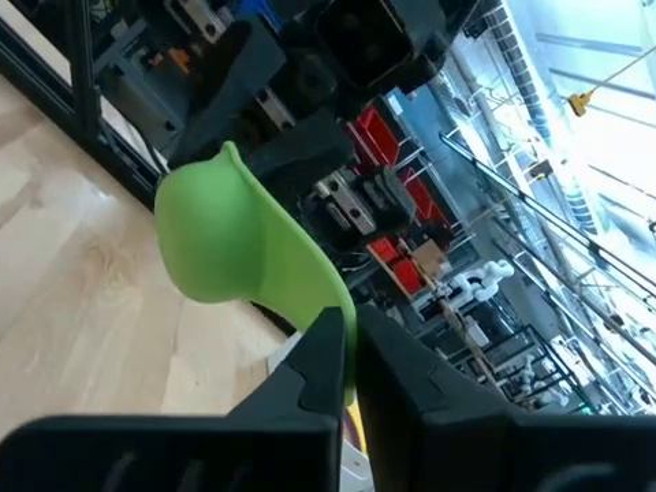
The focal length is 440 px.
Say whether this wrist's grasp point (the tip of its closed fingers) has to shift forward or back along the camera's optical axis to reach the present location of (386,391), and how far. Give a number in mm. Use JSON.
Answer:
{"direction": "back", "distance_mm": 37}

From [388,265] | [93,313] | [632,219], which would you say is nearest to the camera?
[93,313]

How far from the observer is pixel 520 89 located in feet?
14.028

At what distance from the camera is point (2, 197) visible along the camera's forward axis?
347 millimetres

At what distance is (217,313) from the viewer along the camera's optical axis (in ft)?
1.800

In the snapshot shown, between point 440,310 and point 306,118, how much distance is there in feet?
11.884

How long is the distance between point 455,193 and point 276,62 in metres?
5.070

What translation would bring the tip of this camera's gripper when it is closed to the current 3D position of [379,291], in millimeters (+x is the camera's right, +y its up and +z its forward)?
(466, -408, 4067)

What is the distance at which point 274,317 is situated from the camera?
698 millimetres

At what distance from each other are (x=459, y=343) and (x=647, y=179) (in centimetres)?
230.7

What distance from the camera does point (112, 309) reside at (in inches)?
15.16

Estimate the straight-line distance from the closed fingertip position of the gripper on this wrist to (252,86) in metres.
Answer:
0.132

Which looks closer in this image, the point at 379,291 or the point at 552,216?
the point at 379,291

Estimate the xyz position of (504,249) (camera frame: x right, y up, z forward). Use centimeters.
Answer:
(204.9, -4.1, 529.9)

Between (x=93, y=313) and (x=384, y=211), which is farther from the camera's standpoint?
(x=93, y=313)

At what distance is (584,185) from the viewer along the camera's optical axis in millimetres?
4704

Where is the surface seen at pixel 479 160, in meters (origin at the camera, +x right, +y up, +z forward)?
(1.647, 0.936, 4.984)

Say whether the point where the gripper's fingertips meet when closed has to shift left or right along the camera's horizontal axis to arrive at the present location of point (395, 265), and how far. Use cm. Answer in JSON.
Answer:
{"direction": "right", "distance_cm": 54.4}

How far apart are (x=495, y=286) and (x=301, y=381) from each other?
145.03 inches

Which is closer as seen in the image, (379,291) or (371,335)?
(371,335)

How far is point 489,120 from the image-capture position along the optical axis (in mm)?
4781

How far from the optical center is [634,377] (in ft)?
16.445

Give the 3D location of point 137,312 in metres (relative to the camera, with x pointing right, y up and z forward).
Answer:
(-0.182, -0.063, 0.411)

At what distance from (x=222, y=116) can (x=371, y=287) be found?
13.301ft

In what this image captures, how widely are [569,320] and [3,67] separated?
582.0 centimetres

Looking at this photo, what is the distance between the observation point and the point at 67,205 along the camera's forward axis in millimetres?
417

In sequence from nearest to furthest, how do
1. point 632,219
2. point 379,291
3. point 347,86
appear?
point 347,86 → point 379,291 → point 632,219
